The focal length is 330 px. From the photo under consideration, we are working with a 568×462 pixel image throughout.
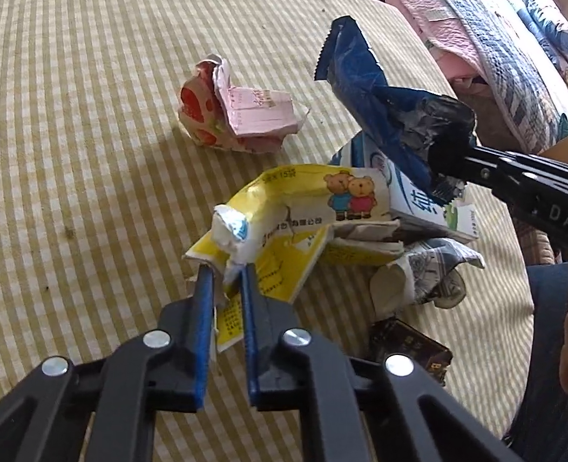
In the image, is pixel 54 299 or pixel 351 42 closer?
pixel 54 299

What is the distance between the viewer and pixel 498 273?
0.929 ft

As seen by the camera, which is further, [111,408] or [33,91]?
[33,91]

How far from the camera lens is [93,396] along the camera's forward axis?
0.062 metres

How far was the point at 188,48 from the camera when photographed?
7.78 inches

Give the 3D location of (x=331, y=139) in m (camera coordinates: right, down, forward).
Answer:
(0.035, -0.064, 0.230)

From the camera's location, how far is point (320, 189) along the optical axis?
0.518 feet

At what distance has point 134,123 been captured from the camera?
0.167 metres

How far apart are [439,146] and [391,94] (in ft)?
0.114

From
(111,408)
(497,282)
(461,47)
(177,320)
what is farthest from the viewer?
(461,47)

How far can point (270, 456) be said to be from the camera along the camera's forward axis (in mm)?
149

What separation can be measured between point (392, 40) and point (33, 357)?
43.2 centimetres

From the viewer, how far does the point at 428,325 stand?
0.725ft

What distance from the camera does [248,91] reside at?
17.0 cm

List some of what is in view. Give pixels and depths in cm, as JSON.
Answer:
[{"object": "creased yellow carton", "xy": [285, 225], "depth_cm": 15.0}]

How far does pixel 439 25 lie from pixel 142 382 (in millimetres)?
589

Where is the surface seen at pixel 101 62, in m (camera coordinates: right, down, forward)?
(-0.113, -0.105, 0.167)

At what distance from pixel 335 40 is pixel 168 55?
111mm
